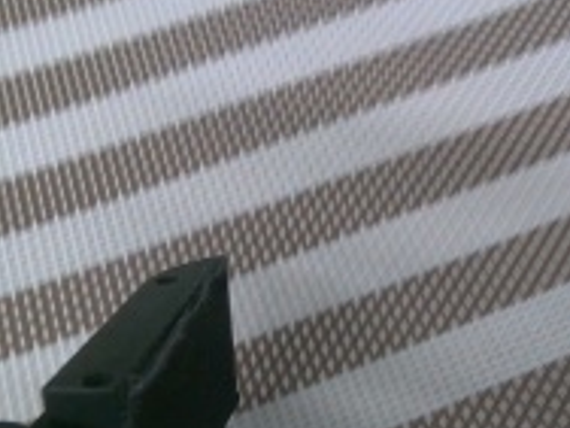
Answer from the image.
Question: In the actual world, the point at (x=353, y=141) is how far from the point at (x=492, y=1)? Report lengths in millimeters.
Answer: around 51 millimetres

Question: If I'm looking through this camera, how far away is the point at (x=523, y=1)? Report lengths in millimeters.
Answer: around 157 millimetres

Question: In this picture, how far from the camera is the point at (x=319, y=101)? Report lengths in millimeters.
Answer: around 153 millimetres

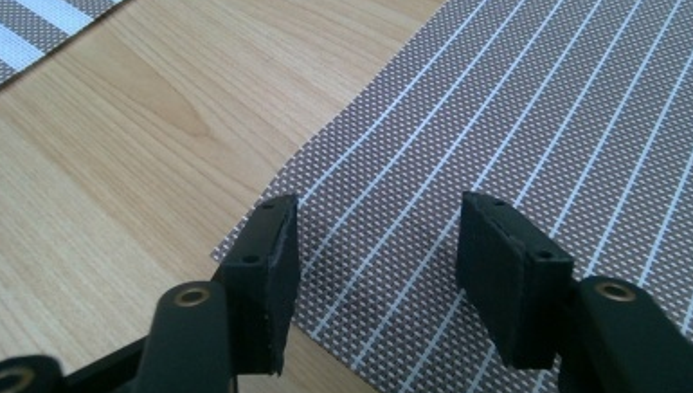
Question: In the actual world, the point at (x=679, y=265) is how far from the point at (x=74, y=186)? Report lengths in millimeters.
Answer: around 173 millimetres

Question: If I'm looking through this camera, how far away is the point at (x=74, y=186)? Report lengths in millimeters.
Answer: around 122 millimetres

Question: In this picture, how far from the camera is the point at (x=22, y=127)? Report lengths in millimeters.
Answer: around 132 millimetres

